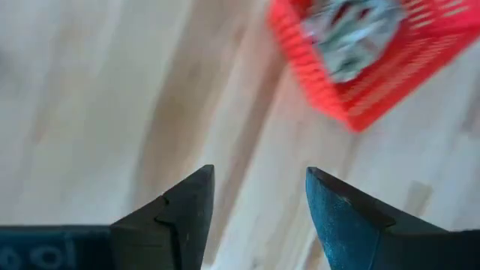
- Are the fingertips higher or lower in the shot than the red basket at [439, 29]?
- Lower.
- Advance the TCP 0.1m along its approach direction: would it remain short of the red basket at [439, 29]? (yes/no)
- Yes.
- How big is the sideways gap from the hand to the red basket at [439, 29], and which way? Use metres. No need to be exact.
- Right 0.16m.
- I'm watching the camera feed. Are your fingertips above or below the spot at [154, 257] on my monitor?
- Above.
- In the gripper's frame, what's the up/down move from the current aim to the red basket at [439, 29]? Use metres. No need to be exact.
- Up 0.07m.
